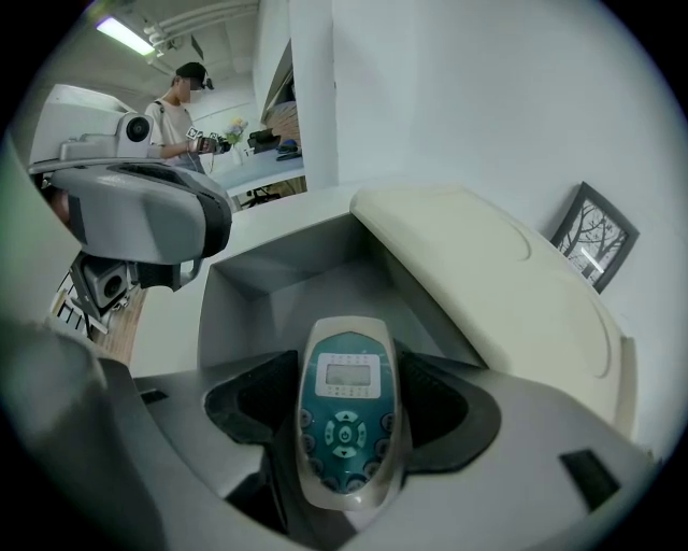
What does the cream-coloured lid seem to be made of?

Plastic

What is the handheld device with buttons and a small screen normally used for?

Controlling an appliance remotely

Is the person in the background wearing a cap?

Yes, the person is wearing a dark cap.

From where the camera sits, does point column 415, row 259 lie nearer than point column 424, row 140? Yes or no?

yes

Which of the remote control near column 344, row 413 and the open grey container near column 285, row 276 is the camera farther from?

the open grey container

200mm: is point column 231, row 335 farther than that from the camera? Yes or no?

no

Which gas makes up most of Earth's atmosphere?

Nitrogen

